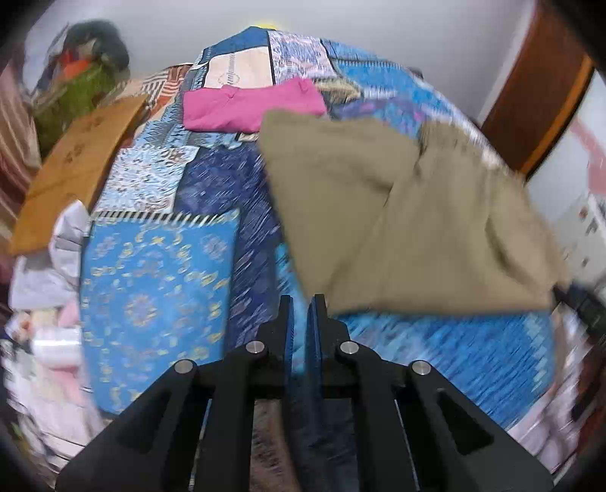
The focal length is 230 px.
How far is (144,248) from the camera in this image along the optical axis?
0.200 metres

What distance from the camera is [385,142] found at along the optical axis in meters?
0.189

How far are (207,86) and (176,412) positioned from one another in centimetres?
58.8

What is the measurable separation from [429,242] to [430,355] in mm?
68

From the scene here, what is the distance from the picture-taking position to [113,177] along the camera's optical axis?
22.1 cm

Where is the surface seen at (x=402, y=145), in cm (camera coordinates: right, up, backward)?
(9.2, 9.3, -19.0)

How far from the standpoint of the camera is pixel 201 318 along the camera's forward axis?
0.578 ft

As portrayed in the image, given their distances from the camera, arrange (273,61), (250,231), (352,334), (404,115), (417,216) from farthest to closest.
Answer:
1. (273,61)
2. (404,115)
3. (250,231)
4. (417,216)
5. (352,334)

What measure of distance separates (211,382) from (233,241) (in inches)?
6.31

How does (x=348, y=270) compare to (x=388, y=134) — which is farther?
(x=388, y=134)

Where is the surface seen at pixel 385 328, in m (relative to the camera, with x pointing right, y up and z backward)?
(0.045, -0.046, -0.116)

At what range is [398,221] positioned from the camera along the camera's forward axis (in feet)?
0.460

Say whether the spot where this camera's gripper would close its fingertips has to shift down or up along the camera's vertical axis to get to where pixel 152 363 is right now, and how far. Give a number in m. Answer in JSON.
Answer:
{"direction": "down", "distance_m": 0.064}

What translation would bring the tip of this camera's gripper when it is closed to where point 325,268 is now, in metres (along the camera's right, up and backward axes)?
(0.013, 0.021, -0.003)

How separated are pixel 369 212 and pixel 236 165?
19.8 centimetres

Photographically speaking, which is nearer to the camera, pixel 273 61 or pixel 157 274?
pixel 157 274

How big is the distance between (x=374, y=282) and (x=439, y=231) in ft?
0.191

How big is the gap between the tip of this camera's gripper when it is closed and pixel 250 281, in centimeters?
4.6

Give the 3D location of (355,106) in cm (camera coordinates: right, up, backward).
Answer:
(7.7, 20.9, -30.1)

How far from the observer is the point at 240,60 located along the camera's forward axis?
0.457 m

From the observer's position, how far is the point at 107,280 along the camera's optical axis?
170 mm

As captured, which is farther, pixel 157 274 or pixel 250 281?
pixel 157 274

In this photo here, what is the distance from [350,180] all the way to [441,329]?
0.384 ft

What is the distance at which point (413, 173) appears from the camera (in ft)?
0.545

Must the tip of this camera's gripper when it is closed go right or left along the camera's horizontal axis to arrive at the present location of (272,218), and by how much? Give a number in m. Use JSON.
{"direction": "left", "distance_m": 0.025}

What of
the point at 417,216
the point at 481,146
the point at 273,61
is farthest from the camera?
the point at 273,61

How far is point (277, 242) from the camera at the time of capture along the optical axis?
0.166 meters
